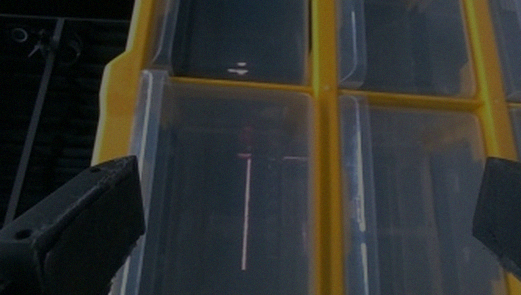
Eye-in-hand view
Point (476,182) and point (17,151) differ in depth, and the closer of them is point (476,182).
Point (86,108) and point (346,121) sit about 219 centimetres from each other.
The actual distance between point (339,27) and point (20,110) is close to 231 centimetres.
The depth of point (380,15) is 20 centimetres.
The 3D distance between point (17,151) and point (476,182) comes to 231 centimetres.
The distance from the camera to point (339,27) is 18 centimetres.
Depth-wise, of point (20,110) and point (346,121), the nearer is point (346,121).
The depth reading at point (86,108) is 207 centimetres.
